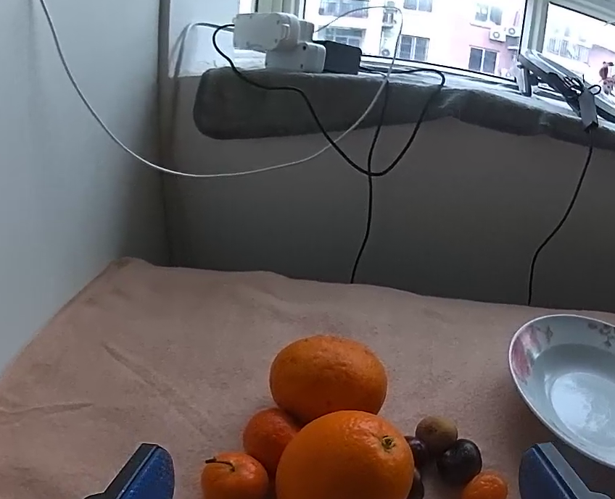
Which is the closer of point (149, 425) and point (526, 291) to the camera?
point (149, 425)

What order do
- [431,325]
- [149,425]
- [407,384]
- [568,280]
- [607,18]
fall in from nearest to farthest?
[149,425] → [407,384] → [431,325] → [568,280] → [607,18]

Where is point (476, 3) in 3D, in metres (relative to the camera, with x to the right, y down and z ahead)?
(0.469, -0.748, 1.109)

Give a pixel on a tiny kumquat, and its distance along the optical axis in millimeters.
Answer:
(484, 493), 205 millimeters

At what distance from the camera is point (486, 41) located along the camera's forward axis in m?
1.166

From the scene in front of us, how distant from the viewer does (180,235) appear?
0.608 m

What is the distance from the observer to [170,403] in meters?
0.287

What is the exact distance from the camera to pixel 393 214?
21.36 inches

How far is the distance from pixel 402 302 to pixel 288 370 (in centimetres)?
18.9

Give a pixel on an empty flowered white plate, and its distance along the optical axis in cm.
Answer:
(530,348), 31.7 cm

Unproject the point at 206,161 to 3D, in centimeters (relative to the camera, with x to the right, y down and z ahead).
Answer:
(-13.0, -11.5, 55.9)

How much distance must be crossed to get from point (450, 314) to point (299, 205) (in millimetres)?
243

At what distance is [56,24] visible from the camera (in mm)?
302

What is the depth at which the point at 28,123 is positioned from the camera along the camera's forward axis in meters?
0.298

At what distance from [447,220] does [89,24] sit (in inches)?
18.14

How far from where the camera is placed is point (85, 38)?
1.150 feet

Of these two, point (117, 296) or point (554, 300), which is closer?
point (117, 296)

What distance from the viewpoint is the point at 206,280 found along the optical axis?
437 millimetres

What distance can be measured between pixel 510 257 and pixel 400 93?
0.252m
